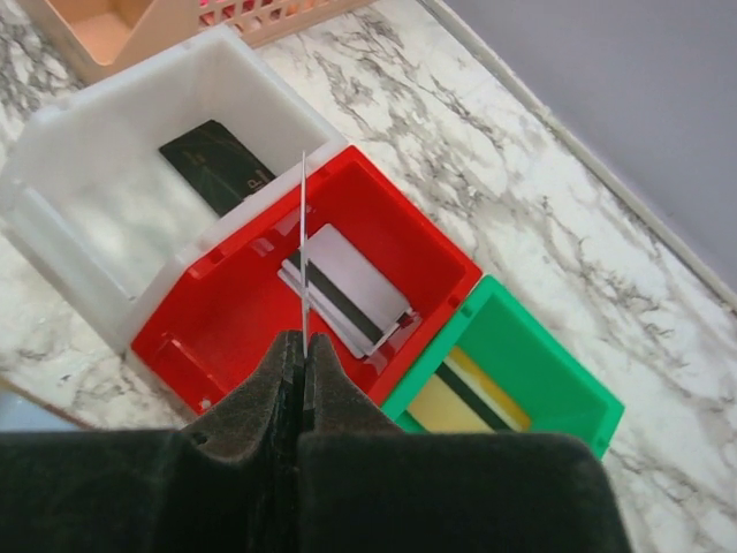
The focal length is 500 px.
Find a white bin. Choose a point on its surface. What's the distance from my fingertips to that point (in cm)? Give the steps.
Where the fingertips would meet: at (307, 343), depth: about 14.9 cm
White bin: at (113, 225), depth: about 33.5 cm
Forward = object depth - fingertip depth = 33.5 - 14.9 = 18.6 cm
Right of the fingertips: about -13.7 cm
Down from the fingertips: about -5.5 cm
Distance = sqrt(forward^2 + right^2 + down^2) = sqrt(18.6^2 + (-13.7)^2 + (-5.5)^2) = 23.7 cm
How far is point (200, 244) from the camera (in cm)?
26.4
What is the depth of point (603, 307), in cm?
44.5
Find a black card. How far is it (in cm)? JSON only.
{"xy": [209, 156], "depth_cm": 37.3}
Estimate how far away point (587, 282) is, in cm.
45.1
